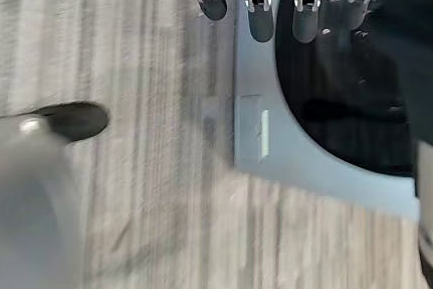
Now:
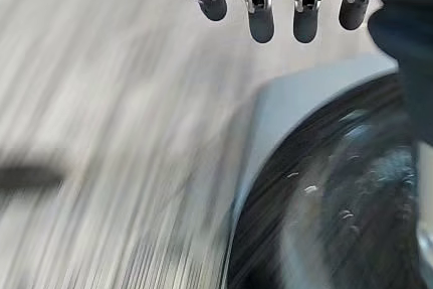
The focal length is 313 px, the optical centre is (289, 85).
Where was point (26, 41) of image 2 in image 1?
out of view
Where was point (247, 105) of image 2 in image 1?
out of view
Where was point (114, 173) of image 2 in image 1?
[122, 31]
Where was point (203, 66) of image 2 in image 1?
out of view
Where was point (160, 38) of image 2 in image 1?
out of view
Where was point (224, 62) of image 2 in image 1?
out of view
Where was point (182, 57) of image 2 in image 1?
out of view
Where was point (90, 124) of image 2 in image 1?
out of view
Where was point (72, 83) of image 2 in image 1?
out of view
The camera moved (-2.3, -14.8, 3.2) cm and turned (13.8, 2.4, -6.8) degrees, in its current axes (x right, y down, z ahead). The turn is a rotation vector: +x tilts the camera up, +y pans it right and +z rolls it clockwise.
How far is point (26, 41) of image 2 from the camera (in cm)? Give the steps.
In image 1: out of view, so can't triangulate
Estimated depth ≈ 49.3 cm
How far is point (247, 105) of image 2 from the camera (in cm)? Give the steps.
In image 1: out of view, so can't triangulate
Estimated depth ≈ 72.8 cm
